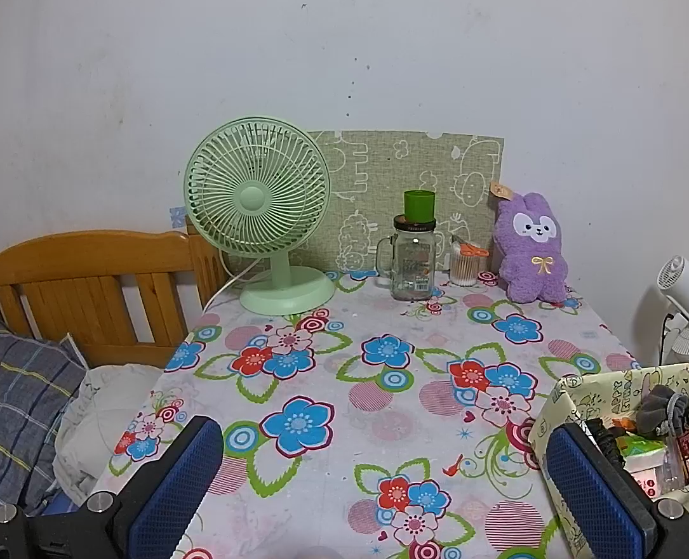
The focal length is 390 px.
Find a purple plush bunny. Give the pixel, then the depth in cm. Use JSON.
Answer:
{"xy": [529, 249], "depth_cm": 64.6}

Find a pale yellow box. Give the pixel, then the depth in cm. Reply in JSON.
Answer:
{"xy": [620, 391], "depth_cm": 30.8}

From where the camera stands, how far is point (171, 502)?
0.08 m

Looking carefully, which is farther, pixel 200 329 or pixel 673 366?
pixel 200 329

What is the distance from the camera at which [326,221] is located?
0.78m

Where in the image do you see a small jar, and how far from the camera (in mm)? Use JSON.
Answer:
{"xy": [468, 264], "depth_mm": 703}

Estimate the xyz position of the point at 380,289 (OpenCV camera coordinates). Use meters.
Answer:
(0.066, 0.018, 0.725)

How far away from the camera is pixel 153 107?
687 millimetres

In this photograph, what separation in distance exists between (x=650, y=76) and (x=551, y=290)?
565mm

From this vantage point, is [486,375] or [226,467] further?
[486,375]

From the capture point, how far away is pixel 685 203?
67.8 cm

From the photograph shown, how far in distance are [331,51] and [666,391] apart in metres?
0.73

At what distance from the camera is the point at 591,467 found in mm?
74

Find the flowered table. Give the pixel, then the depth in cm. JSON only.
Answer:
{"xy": [378, 423], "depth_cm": 41.2}

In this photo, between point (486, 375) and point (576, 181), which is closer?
point (486, 375)

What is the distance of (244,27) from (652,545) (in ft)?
2.72

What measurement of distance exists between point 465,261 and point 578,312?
0.23 metres

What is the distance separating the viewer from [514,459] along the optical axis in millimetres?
344

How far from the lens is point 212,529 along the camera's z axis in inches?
11.38

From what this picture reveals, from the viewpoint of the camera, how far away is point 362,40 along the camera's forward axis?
62.8 cm

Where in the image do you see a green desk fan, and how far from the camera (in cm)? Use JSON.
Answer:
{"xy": [261, 209], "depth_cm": 53.3}

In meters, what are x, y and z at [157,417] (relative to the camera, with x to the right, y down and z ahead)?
(-0.235, 0.164, 0.424)
